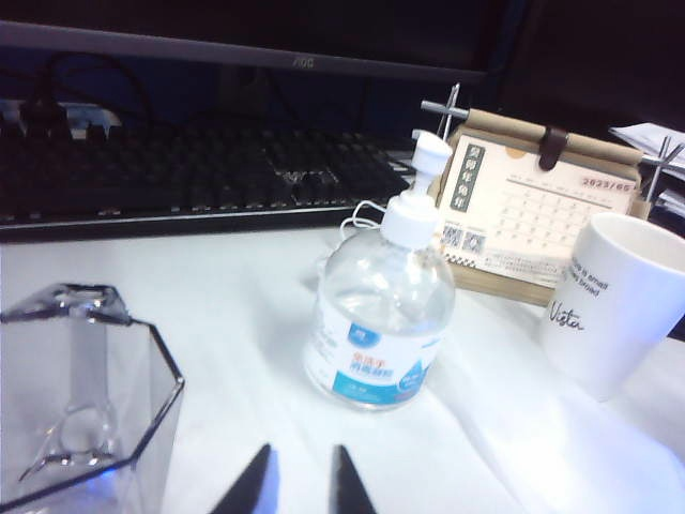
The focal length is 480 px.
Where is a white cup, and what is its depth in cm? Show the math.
Position in the image: (617, 302)
Endpoints: (582, 385), (653, 225)
Span in the image = sqrt((653 - 582)^2 + (385 - 225)^2) = 175 px
Physical span ≈ 12.9 cm
Distance from the camera = focal length * physical span / span in the image = 480 * 12.9 / 175 = 35.4 cm
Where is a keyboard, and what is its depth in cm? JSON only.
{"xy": [118, 182], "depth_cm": 40.3}
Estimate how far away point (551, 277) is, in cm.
44.9
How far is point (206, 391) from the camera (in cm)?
29.2
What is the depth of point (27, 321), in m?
0.18
